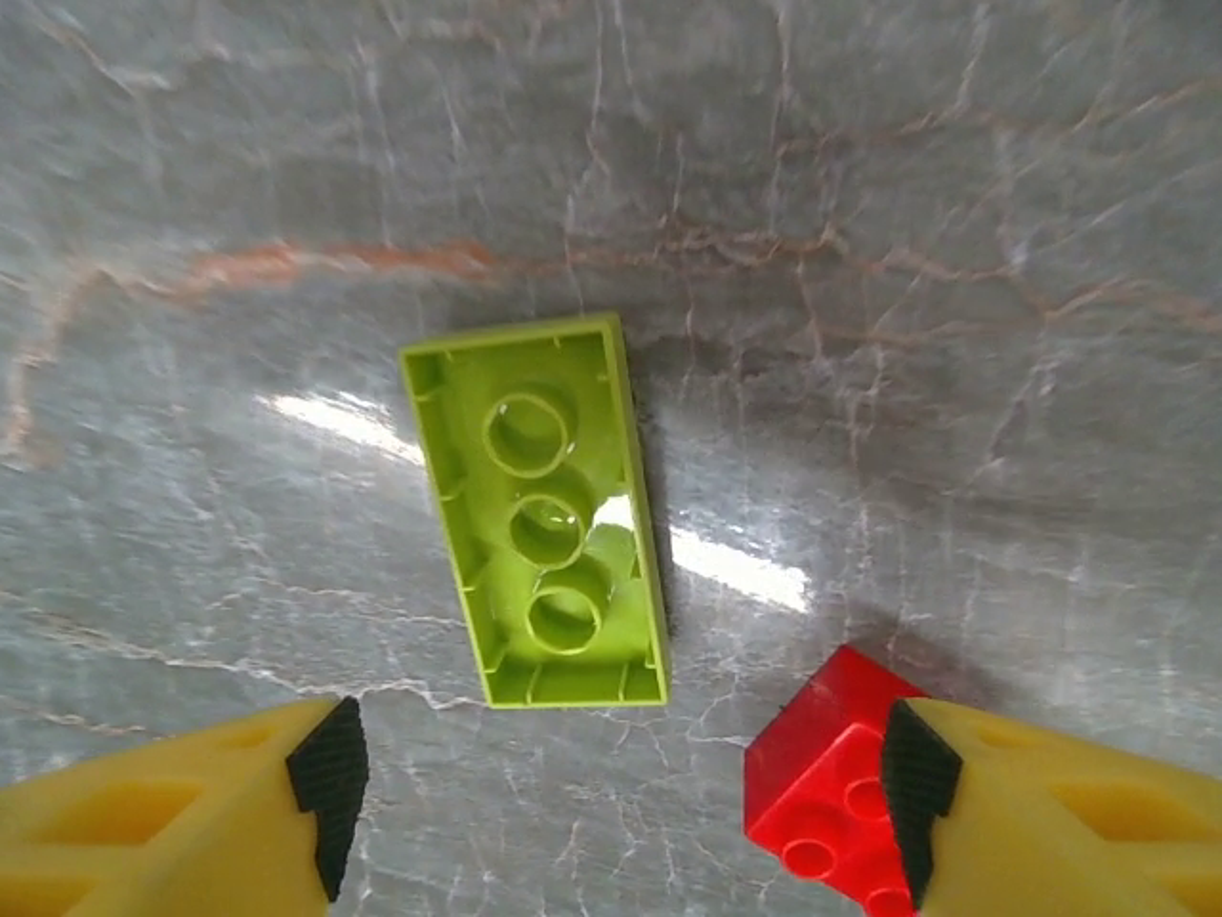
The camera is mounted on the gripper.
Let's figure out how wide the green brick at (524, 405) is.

My estimate is 1.3 inches.

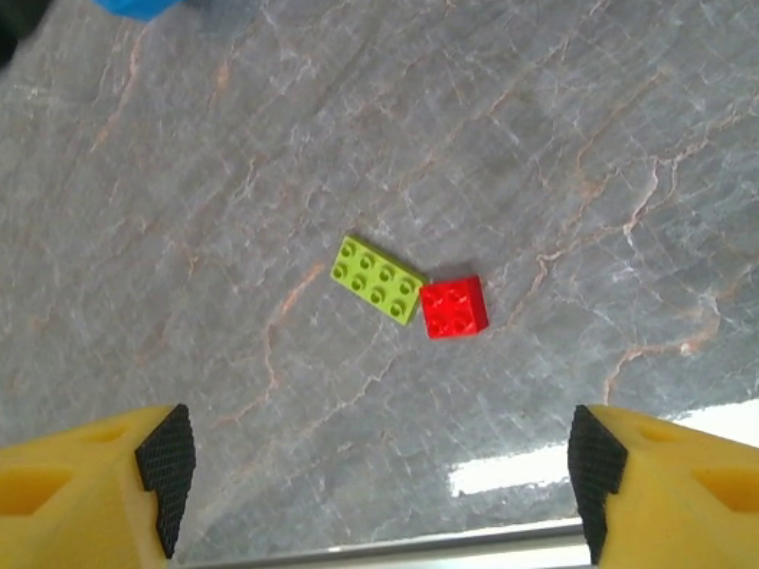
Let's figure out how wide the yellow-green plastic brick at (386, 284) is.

My estimate is 1.2 inches.

